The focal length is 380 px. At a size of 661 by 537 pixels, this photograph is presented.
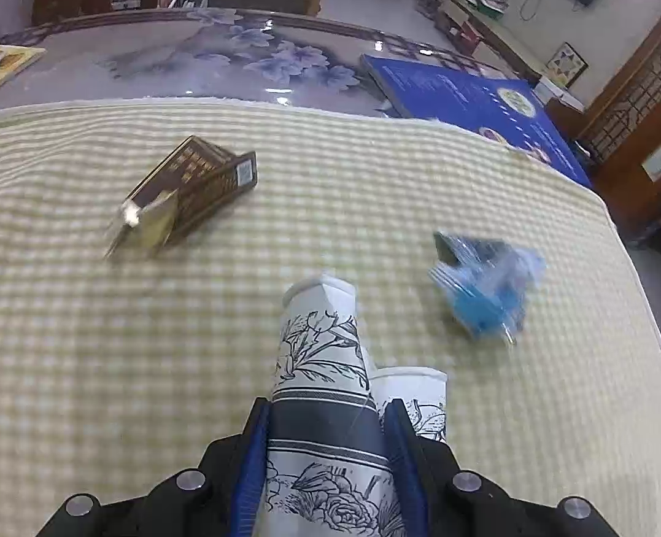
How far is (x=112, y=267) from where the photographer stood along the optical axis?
168mm

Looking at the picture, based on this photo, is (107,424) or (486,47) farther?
(486,47)

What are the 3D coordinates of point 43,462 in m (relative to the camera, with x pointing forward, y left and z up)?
(0.109, 0.123, -0.077)

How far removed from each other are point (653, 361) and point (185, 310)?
0.39m

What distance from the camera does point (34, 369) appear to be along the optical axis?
0.13 metres

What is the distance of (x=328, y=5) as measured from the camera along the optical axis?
2.54 m

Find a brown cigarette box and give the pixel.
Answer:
(188, 193)

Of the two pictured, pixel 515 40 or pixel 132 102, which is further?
pixel 515 40

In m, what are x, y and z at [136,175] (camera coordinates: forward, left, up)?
(0.201, 0.115, 0.059)

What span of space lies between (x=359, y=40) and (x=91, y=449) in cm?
47.8

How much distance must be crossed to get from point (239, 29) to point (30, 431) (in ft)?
1.35

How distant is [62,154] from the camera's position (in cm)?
19.2

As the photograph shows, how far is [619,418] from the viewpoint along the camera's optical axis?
8.13 inches

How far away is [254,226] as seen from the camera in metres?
0.20

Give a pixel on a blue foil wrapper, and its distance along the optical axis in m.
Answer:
(482,285), 0.182 m

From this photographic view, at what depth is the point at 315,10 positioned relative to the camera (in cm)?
148.6

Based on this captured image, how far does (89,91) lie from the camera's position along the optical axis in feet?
0.79

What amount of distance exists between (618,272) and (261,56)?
0.41 meters

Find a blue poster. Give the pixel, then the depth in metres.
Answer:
[477, 106], 0.365 metres
